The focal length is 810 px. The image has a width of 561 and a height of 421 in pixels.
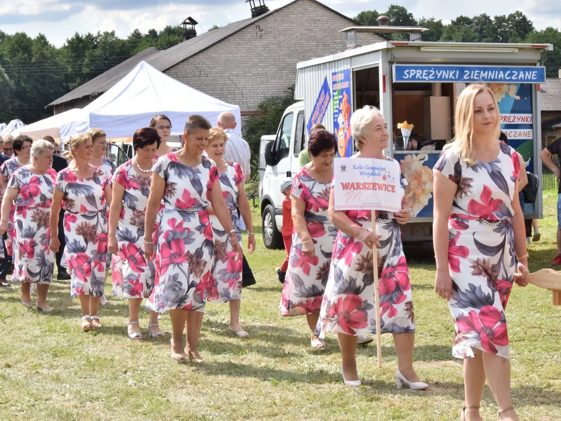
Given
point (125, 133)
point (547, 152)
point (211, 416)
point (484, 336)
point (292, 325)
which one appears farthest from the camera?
point (125, 133)

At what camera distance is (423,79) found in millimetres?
11047

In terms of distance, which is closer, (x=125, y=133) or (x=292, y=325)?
(x=292, y=325)

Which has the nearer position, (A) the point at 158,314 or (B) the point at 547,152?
(A) the point at 158,314

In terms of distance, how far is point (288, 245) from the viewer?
8.00m

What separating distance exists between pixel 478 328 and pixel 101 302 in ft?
20.9

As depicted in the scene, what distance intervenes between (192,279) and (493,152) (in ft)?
8.86

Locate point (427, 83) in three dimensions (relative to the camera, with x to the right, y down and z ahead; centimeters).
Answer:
(241, -208, 1324)

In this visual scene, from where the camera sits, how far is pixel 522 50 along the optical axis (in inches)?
461

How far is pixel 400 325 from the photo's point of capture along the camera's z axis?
5.20 meters

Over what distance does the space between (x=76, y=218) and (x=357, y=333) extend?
3750 mm

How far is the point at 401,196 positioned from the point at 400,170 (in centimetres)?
21

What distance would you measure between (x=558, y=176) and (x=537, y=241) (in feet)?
9.57

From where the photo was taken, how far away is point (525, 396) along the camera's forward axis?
5045 mm

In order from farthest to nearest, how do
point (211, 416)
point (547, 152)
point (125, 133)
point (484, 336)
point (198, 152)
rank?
point (125, 133), point (547, 152), point (198, 152), point (211, 416), point (484, 336)

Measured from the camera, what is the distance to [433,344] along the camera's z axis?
6.75 meters

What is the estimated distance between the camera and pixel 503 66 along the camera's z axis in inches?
450

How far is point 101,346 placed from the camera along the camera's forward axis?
282 inches

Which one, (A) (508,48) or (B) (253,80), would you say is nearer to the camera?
(A) (508,48)

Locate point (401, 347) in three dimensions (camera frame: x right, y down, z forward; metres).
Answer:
(0.79, 0.89, 5.29)

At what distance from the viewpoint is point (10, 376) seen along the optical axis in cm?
612

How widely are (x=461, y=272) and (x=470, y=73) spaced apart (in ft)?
25.4

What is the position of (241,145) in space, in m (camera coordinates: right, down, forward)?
(-0.46, -0.77, 9.69)
